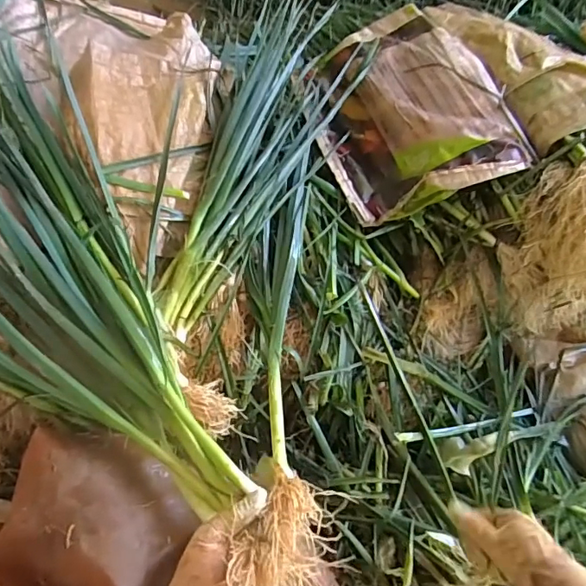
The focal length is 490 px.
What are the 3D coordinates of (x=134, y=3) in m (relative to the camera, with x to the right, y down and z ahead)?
(-0.411, -0.750, 1.251)

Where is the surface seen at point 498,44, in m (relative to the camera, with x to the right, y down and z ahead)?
(0.358, -0.434, 0.838)

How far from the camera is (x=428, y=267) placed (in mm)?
779

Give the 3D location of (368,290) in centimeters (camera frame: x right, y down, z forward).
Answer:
(11.1, -0.3, 71.1)

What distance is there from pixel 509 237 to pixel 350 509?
0.441 meters

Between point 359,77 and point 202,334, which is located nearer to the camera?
point 202,334

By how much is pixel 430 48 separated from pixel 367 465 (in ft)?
2.251

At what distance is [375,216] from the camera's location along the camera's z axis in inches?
28.14

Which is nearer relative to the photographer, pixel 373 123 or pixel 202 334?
pixel 202 334

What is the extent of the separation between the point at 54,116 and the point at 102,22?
29.0cm

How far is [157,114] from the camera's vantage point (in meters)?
0.687

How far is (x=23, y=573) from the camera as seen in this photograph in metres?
0.453

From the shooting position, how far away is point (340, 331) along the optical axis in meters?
0.672

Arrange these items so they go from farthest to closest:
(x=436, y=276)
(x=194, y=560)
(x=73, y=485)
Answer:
(x=436, y=276) → (x=73, y=485) → (x=194, y=560)

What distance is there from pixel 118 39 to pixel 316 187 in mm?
414

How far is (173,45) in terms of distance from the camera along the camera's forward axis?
73.4 centimetres

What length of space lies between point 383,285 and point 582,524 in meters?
0.405

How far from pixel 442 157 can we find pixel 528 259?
0.191 metres

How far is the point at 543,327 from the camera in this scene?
2.592 feet

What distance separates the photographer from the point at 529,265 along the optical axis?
691 mm

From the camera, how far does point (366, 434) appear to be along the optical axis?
0.705 m

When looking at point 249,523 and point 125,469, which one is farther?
point 125,469

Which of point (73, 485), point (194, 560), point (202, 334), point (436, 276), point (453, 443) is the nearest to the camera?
point (194, 560)
